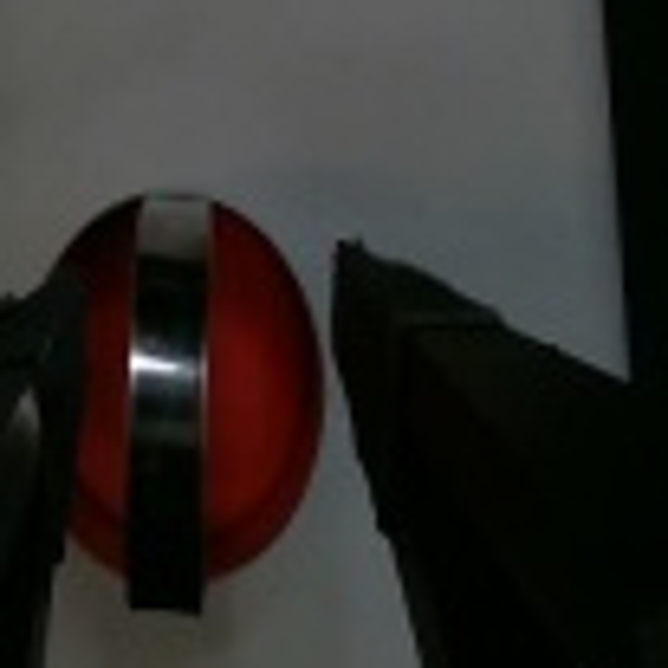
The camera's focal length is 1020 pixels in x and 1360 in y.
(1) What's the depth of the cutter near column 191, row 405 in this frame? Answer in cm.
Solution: 14.7 centimeters, roughly.
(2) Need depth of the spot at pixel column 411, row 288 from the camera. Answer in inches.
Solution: Depth: 5.1 inches.
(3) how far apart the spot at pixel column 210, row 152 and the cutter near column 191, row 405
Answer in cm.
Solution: I get 7.1 centimeters.
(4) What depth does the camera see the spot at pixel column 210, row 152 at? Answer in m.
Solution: Its depth is about 0.208 meters.
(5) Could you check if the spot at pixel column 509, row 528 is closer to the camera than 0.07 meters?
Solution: nope
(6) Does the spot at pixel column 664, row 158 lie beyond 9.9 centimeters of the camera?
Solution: yep
